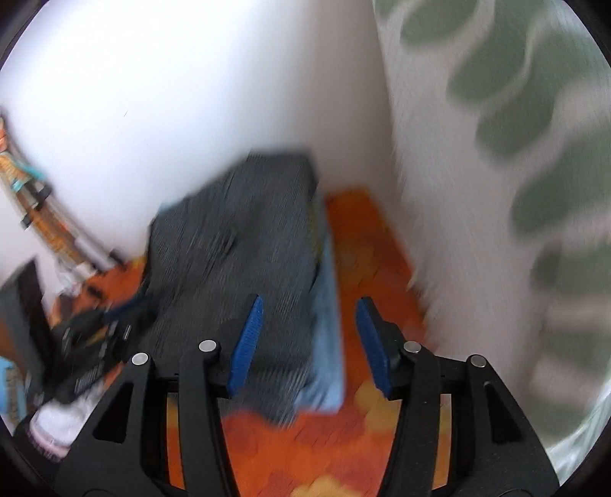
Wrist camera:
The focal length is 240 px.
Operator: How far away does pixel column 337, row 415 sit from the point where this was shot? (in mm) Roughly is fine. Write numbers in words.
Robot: One hundred fifty-eight millimetres
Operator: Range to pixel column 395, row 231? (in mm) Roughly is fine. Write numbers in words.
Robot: Two hundred sixty-three millimetres
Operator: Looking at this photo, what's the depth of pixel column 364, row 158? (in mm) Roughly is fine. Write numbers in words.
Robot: Two hundred sixty-five millimetres
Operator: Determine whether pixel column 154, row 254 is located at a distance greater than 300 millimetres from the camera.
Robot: No
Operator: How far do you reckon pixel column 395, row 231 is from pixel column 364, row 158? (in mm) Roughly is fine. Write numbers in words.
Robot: Ninety-four millimetres
